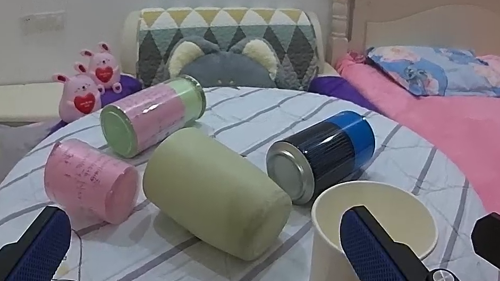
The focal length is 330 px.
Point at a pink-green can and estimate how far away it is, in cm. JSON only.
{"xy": [152, 116], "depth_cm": 37.6}
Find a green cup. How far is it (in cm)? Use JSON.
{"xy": [216, 193], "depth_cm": 22.7}
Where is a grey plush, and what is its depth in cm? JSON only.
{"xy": [227, 55], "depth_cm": 105.8}
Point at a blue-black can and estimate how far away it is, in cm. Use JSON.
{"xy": [322, 156], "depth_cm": 28.1}
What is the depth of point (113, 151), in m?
0.392
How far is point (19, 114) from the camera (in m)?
1.122
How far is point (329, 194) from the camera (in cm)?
17.7
